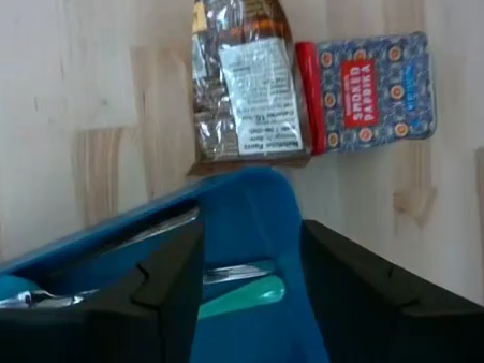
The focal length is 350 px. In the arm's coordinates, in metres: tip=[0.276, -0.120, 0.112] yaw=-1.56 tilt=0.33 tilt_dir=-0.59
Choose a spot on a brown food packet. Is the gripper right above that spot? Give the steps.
Brown food packet: pixel (249, 101)
Spot straight below the gripper: (204, 188)
Offset right in the image ≈ 0.022 m
Offset up in the image ≈ 0.053 m
Image right, in the arm's axes = (cos(yaw), sin(yaw)) = (cos(-1.56), sin(-1.56)) = (0.011, -1.000)
Image up, in the arm's axes = (-sin(yaw), cos(yaw)) = (1.000, 0.011)
Move = offset right * image right + offset up * image up = 0.022 * (0.011, -1.000) + 0.053 * (1.000, 0.011) = (0.053, -0.021) m
Goal = tip + move = (0.276, -0.120) + (0.053, -0.021) = (0.329, -0.141) m
Distance to move = sqrt(0.053^2 + (-0.021)^2) = 0.057 m
Lined up (within 0.02 m)? 0.057 >= 0.02, so no
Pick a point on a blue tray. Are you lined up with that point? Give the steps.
Blue tray: pixel (245, 200)
Spot straight below the gripper: (204, 188)
Offset right in the image ≈ 0.027 m
Offset up in the image ≈ -0.008 m
Image right, in the arm's axes = (cos(yaw), sin(yaw)) = (cos(-1.56), sin(-1.56)) = (0.011, -1.000)
Image up, in the arm's axes = (-sin(yaw), cos(yaw)) = (1.000, 0.011)
Move = offset right * image right + offset up * image up = 0.027 * (0.011, -1.000) + (-0.008) * (1.000, 0.011) = (-0.008, -0.027) m
Goal = tip + move = (0.276, -0.120) + (-0.008, -0.027) = (0.268, -0.147) m
Distance to move = sqrt((-0.008)^2 + (-0.027)^2) = 0.028 m
Lined up (within 0.02 m)? 0.028 >= 0.02, so no
